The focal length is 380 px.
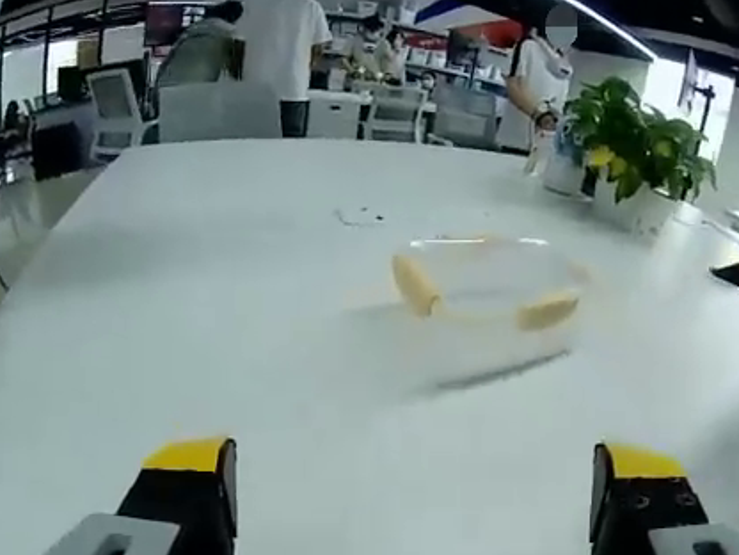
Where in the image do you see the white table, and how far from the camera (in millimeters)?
[212,345], 284 millimeters

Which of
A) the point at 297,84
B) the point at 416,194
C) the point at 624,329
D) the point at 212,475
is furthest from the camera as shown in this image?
the point at 297,84

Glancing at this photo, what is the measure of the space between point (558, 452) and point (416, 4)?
22.426ft

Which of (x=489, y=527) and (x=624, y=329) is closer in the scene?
(x=489, y=527)

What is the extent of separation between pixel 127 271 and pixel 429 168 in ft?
2.319

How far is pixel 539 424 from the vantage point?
243 mm

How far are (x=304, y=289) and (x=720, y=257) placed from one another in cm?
105.4

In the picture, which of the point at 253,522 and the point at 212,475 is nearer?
the point at 212,475

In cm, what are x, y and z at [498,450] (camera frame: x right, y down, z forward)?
(8.3, 11.7, 22.3)

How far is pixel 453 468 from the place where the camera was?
0.211m

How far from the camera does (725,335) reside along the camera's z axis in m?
0.362

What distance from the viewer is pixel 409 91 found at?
3.016 m

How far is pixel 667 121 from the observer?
0.548m

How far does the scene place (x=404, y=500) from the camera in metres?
0.190

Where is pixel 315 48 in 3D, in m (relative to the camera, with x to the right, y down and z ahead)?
(-0.429, -1.593, 2.291)

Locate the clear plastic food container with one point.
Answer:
(489, 299)

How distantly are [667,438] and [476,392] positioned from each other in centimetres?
17.9

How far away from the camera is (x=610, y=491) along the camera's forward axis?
0.067 metres

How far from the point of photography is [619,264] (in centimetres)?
52.3
